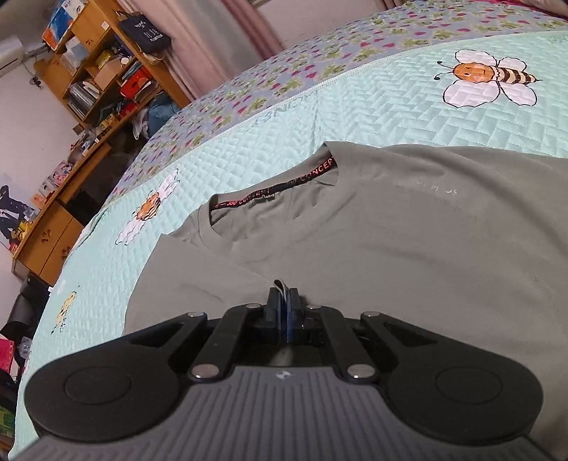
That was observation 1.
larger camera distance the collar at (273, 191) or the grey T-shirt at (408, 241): The collar
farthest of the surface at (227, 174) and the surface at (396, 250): The surface at (227, 174)
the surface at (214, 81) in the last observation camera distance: 1.706 meters
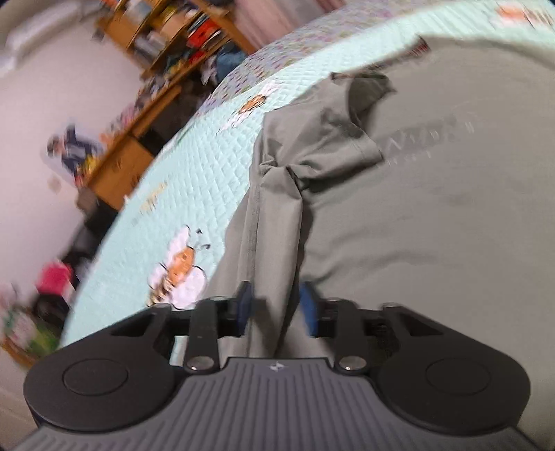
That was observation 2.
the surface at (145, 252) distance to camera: 0.380 meters
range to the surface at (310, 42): 0.642 meters
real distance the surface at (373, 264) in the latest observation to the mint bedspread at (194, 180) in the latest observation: 0.359 meters
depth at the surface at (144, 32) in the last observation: 1.608 meters
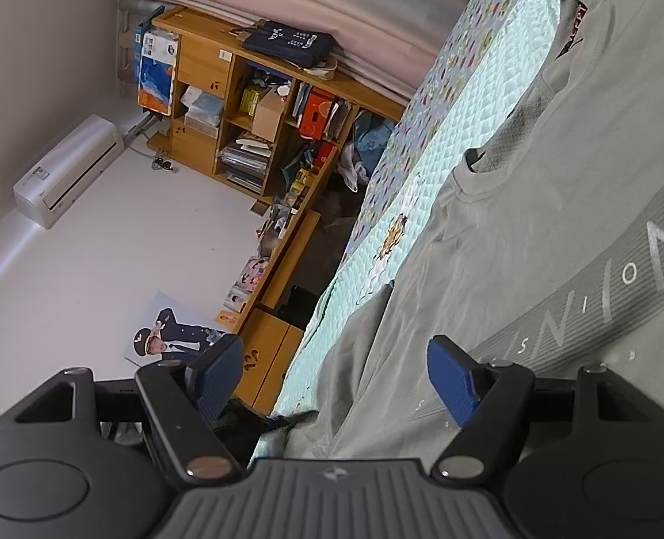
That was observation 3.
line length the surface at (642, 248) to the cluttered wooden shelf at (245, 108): 2.470 meters
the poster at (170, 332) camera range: 2.046 meters
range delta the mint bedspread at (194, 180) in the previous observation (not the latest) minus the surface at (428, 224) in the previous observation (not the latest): 0.297 meters
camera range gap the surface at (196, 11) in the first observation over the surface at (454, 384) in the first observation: 1.278 meters
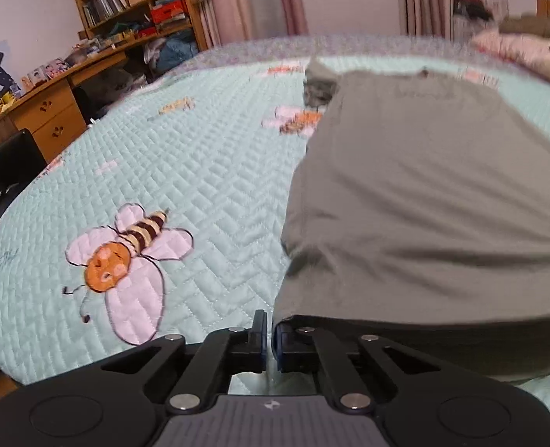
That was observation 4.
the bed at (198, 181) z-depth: 0.337 meters
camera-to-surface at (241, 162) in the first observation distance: 0.347 meters
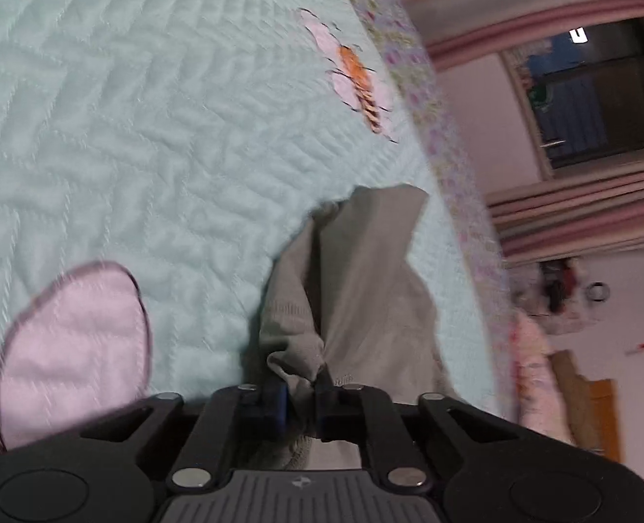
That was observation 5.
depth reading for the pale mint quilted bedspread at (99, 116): 0.097 meters
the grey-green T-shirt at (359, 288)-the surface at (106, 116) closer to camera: The surface at (106, 116)
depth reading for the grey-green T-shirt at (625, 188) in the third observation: 0.106 meters
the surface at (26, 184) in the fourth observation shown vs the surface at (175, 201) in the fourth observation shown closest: The surface at (175, 201) in the fourth observation shown
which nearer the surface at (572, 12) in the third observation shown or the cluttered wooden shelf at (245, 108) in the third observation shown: The surface at (572, 12) in the third observation shown
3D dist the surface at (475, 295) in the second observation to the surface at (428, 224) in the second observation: 0.048 meters
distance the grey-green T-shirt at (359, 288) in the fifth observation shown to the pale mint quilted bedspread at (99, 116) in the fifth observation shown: 0.138 meters
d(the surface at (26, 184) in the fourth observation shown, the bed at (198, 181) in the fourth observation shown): 1.094 meters
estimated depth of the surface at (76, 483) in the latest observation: 0.046 meters
